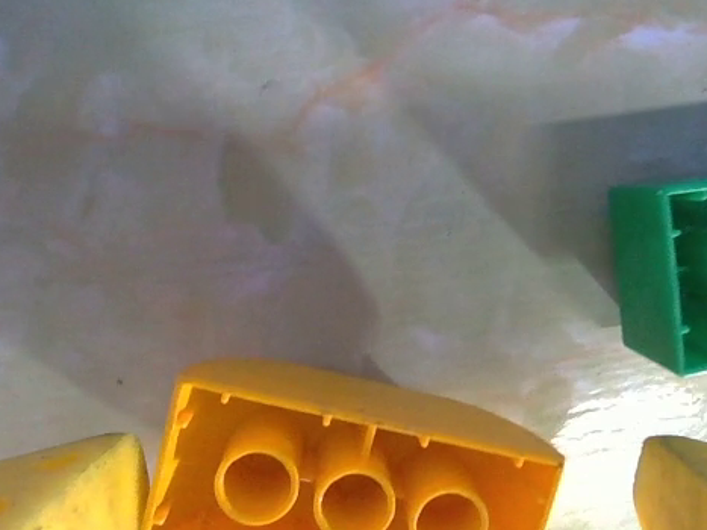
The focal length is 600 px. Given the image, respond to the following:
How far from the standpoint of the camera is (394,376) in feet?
0.387

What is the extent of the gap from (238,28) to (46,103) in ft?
0.123

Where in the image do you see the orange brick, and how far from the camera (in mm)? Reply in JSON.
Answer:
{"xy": [353, 485], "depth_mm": 106}

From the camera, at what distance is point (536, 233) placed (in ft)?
0.379

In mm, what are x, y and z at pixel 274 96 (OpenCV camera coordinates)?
(-15, -32, 111)

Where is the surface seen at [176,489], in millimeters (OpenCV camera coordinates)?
(-30, 39, 105)

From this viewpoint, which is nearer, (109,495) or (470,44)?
(109,495)

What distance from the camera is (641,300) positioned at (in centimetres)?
10.6

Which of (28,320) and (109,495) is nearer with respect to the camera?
(109,495)

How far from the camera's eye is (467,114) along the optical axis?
0.369ft

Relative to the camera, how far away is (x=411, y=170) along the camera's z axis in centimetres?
11.3

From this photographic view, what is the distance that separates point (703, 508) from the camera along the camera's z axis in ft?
0.242

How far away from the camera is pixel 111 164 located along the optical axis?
11.1 cm

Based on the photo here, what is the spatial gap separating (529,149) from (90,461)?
9.1cm

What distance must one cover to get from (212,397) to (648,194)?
0.082 m

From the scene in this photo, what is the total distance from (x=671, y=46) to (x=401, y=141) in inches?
2.24

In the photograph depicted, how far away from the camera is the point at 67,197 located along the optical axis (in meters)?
0.112

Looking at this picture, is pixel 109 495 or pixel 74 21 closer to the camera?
pixel 109 495
